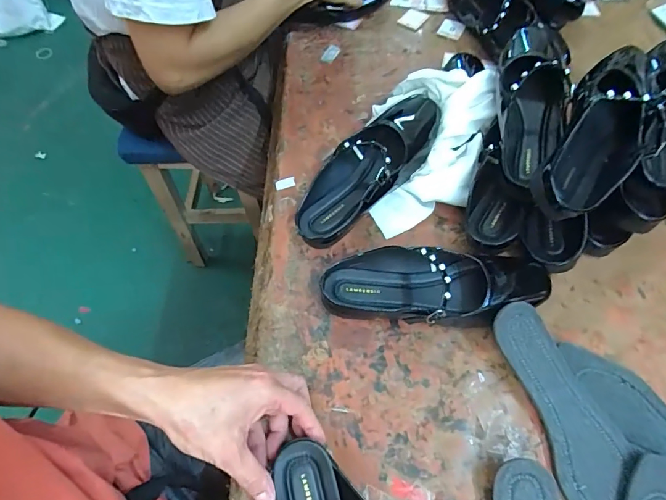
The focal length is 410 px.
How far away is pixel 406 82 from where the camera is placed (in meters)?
0.560

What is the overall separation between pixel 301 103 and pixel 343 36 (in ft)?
0.573

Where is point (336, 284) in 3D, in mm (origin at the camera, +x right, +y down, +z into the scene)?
(4, 39, 463)

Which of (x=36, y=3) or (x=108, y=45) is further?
(x=36, y=3)

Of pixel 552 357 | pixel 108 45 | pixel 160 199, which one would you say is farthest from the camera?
pixel 160 199

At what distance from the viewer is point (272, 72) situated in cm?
69.4

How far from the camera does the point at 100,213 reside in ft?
5.247

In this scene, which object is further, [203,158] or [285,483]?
[203,158]

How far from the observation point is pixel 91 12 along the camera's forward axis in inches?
21.05

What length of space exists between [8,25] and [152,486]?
2300mm

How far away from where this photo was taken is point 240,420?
0.336m

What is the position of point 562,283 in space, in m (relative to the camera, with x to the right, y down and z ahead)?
(0.265, 0.038, 0.479)

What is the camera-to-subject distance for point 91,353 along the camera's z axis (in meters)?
0.324

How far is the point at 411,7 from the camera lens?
2.377ft

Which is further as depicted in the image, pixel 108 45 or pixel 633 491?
pixel 108 45

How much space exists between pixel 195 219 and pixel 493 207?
0.802m

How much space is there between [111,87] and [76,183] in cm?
106.8

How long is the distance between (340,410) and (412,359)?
0.300ft

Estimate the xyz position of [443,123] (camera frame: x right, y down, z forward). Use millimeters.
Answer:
(139, -160, 524)

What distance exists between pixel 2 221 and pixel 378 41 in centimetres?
161.1

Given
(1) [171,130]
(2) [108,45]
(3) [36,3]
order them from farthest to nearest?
(3) [36,3], (1) [171,130], (2) [108,45]

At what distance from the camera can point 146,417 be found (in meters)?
0.315

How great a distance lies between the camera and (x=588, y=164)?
1.394 feet
